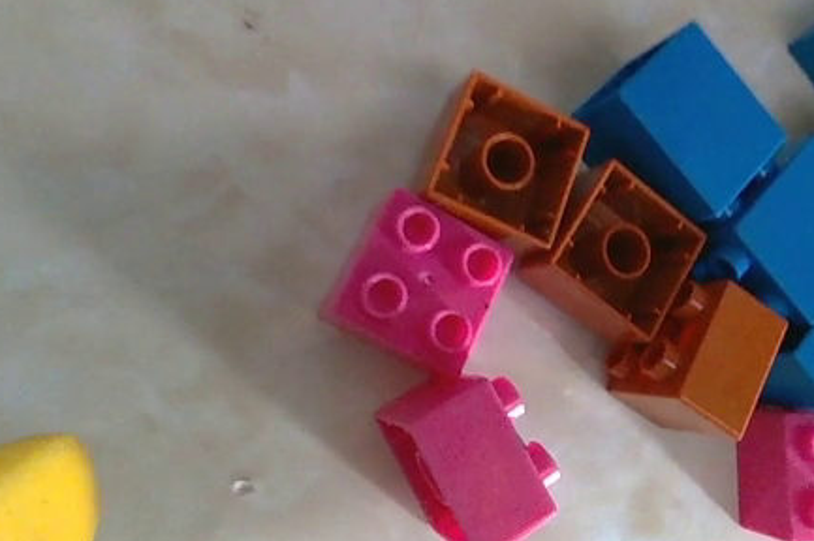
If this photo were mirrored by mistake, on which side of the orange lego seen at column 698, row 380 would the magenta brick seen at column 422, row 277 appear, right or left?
Right.
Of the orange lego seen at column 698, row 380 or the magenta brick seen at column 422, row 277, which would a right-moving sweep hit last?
The orange lego.
